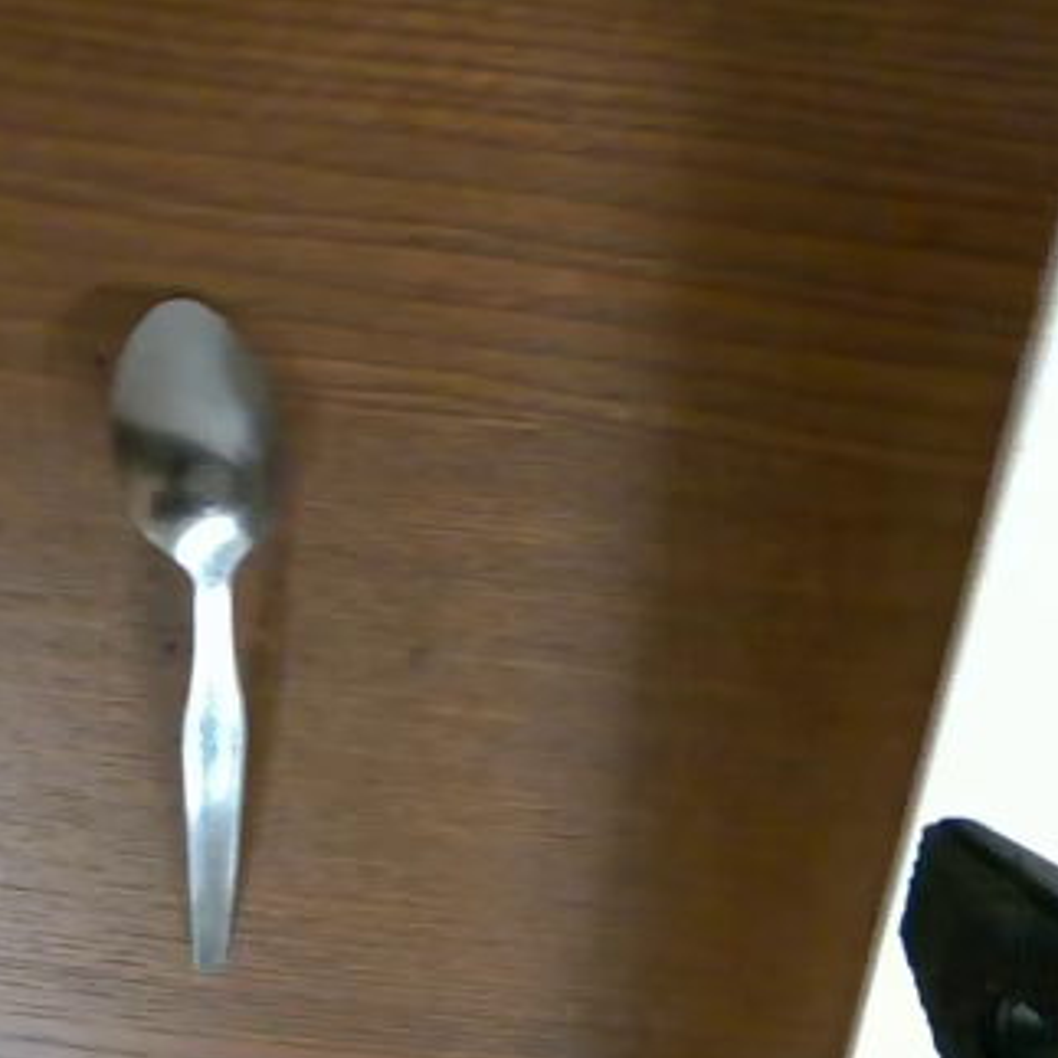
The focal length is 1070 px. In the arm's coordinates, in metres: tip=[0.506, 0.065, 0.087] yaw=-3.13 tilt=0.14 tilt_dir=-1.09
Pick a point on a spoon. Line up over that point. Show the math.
Spoon: at (194, 434)
Going straight down, the gripper lands at: (444, 523)
Gap right in the picture ≈ -0.042 m
Gap up in the picture ≈ 0.015 m
Picture right, in the arm's axes = (cos(yaw), sin(yaw)) = (cos(-3.13), sin(-3.13)) = (-1.000, -0.012)
Picture up, in the arm's axes = (-sin(yaw), cos(yaw)) = (0.012, -1.000)
Move = gap right × picture right + gap up × picture up = -0.042 × (-1.000, -0.012) + 0.015 × (0.012, -1.000) = (0.042, -0.014) m
New position = tip + move = (0.506, 0.065) + (0.042, -0.014) = (0.548, 0.051) m
Length of the move = √(0.042² + (-0.014)²) = 0.044 m
Lined up before the move (within 0.02 m)? 0.044 ≥ 0.02, so no
